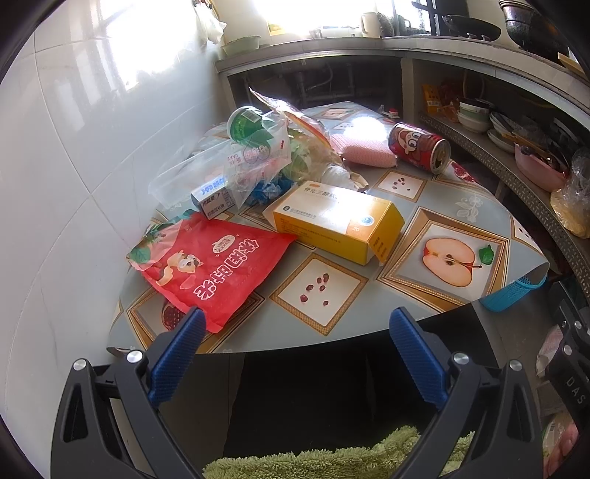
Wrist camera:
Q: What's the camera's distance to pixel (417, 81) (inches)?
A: 31.4
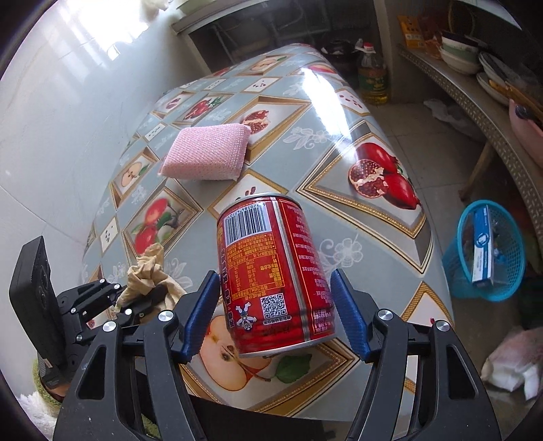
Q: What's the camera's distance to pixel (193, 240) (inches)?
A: 8.4
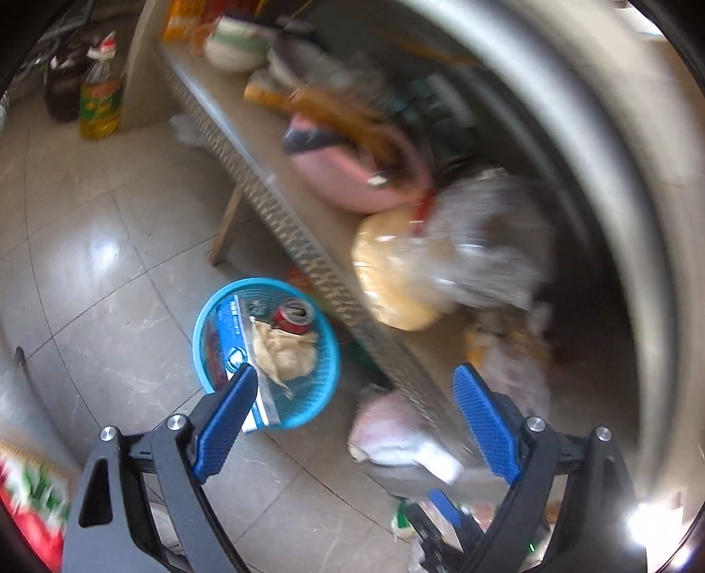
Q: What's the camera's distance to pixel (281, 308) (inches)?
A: 17.8
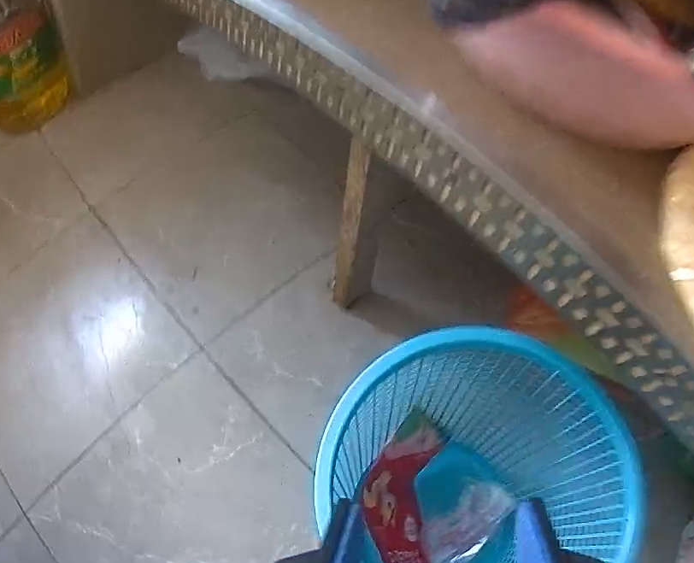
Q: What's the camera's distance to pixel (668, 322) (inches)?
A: 9.8
